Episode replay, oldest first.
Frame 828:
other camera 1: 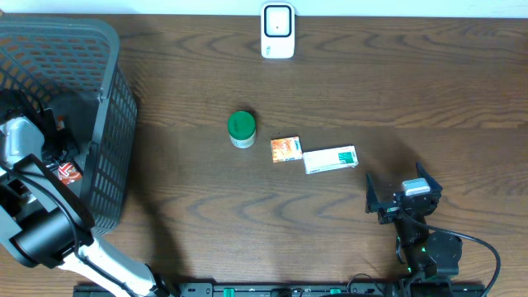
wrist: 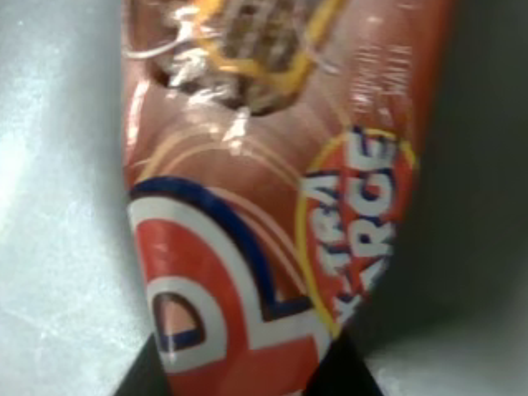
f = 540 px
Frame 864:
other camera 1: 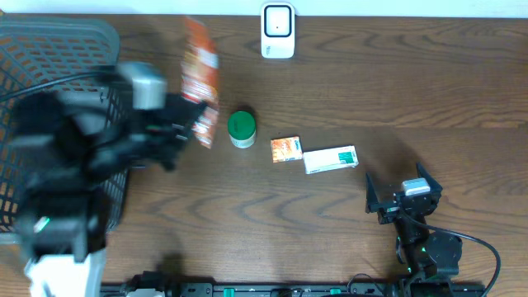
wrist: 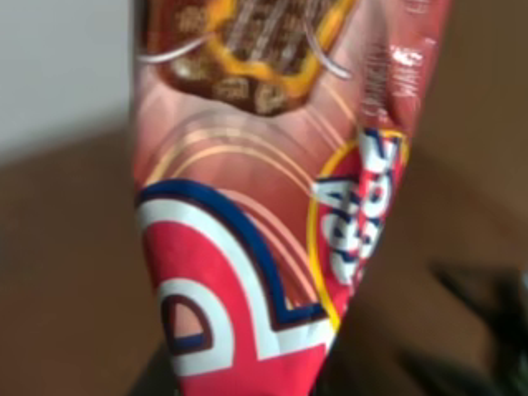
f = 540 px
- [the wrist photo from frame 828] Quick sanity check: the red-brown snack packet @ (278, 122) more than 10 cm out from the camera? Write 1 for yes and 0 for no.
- 0
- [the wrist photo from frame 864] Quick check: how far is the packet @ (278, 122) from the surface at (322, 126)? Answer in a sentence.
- The segment joining the packet @ (278, 122) and the surface at (322, 126) has a length of 0.6 cm.
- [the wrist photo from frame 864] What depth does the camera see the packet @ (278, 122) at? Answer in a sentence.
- From the lens, the packet @ (278, 122) is about 7.1 cm away.
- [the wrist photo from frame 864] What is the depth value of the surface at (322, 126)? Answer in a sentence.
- From the lens, the surface at (322, 126) is about 7.2 cm away.
